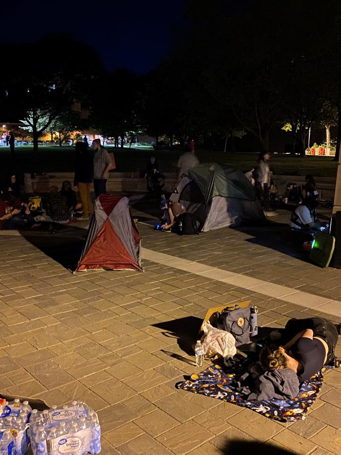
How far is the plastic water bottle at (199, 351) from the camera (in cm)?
461.3
